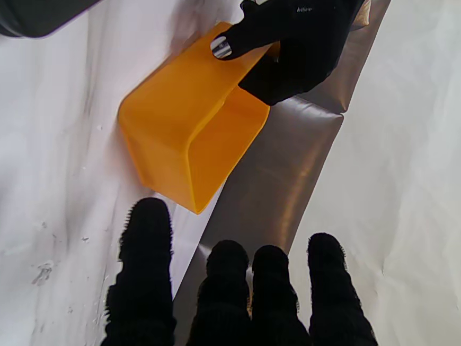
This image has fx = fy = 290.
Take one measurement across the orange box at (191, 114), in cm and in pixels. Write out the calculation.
Physical size ≈ 13.4 cm
Edges: (143, 183), (230, 60)
Size in the image = √((230 - 143)² + (183 - 60)²) = 151 px
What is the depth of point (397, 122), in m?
0.663
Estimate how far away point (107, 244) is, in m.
0.261
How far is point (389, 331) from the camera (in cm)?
54.8
